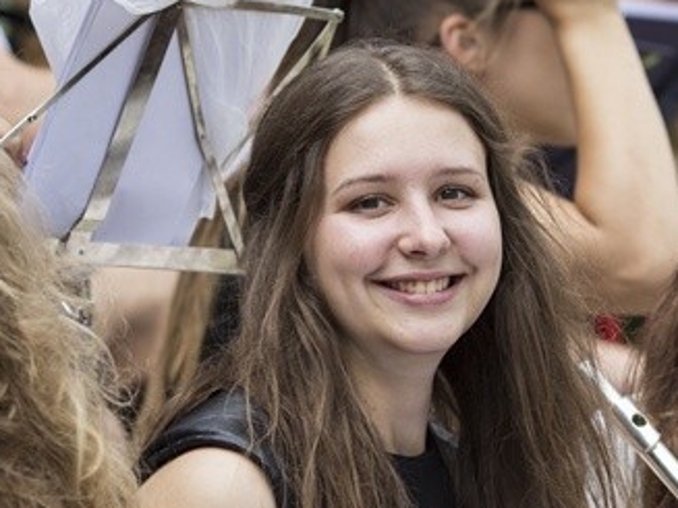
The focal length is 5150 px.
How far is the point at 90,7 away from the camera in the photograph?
6.34 m

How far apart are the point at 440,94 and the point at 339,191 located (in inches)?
8.9

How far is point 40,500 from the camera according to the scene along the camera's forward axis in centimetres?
560

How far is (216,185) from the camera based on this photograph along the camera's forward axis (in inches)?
266

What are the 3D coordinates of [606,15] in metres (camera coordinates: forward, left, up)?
(7.94, -0.41, 0.37)

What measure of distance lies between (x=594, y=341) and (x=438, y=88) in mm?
520

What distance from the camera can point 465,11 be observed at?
26.8ft

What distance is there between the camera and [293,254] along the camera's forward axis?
647 cm

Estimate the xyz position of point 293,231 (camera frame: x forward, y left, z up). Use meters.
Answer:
(6.50, 0.06, 0.03)

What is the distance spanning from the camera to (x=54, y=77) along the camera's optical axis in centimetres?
672

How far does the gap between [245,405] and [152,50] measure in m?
0.51

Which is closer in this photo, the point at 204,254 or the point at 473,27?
the point at 204,254

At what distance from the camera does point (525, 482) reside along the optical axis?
6631mm

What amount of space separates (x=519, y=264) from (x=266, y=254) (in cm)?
41

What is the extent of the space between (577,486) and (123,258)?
68cm

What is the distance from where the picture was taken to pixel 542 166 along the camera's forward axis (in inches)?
292

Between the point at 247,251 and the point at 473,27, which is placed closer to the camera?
the point at 247,251

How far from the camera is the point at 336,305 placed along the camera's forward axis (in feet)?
21.1

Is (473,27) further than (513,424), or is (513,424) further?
(473,27)

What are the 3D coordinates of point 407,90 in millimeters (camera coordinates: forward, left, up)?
(6552, -87, 208)

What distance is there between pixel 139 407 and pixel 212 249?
1.01m
